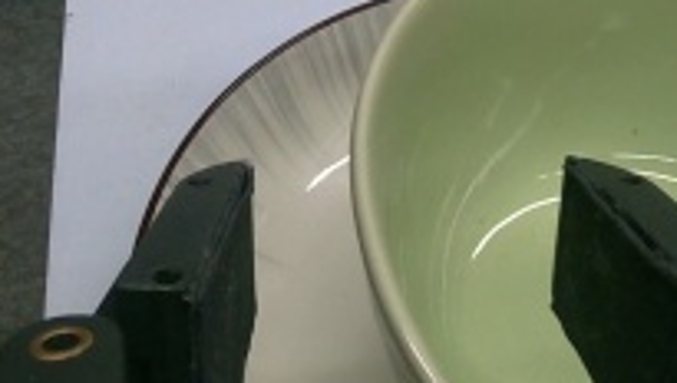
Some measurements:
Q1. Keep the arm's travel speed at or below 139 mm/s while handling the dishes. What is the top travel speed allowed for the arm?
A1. 139 mm/s

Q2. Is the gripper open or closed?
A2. Open

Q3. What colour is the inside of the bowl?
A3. Light green

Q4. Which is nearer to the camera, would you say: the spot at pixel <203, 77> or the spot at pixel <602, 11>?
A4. the spot at pixel <602, 11>

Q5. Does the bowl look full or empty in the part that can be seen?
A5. Empty

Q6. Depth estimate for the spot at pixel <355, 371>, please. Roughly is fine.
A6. ~152 mm

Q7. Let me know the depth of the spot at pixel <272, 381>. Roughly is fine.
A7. ~149 mm

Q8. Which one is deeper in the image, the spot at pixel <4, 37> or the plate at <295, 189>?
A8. the spot at pixel <4, 37>

